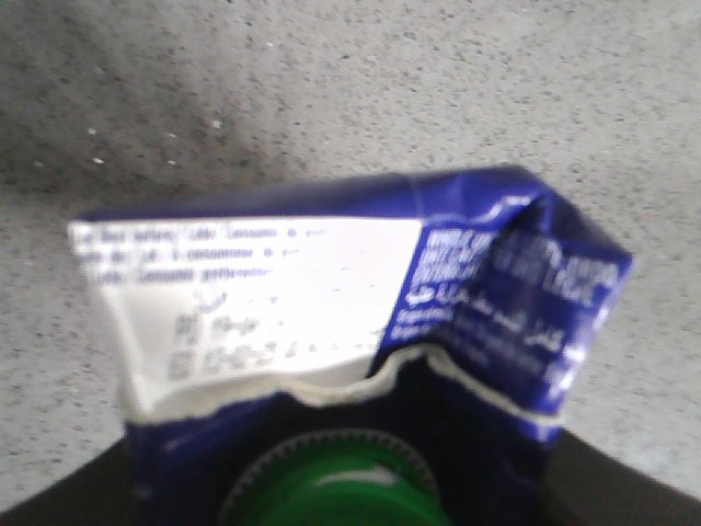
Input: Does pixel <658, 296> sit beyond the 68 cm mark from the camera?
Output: Nope.
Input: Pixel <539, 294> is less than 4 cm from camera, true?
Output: Nope.
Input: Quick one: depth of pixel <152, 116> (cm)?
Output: 26.9 cm.
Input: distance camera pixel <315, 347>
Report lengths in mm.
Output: 70 mm.
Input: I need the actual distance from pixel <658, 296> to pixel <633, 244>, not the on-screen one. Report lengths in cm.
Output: 3.2 cm.
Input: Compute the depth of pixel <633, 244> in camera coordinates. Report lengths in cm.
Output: 30.4 cm.
